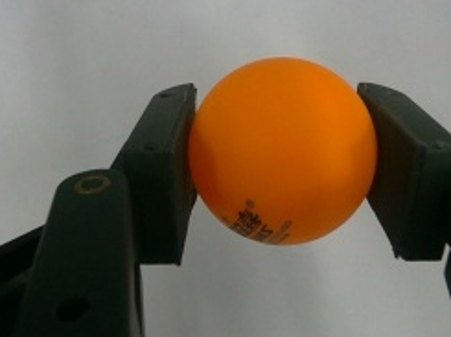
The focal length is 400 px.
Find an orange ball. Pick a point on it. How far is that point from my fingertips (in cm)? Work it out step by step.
Where the fingertips would meet: pixel (279, 148), depth ≈ 11.2 cm
Orange ball: pixel (284, 148), depth ≈ 7.9 cm
Ahead = object depth - fingertip depth = 7.9 - 11.2 = -3.3 cm
Right of the fingertips ≈ -0.2 cm
Down from the fingertips ≈ -0.2 cm
Distance = sqrt(ahead^2 + right^2 + down^2) = sqrt((-3.3)^2 + (-0.2)^2 + (-0.2)^2) = 3.3 cm
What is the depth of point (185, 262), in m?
0.18
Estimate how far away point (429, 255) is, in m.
0.08
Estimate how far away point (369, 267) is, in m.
0.18
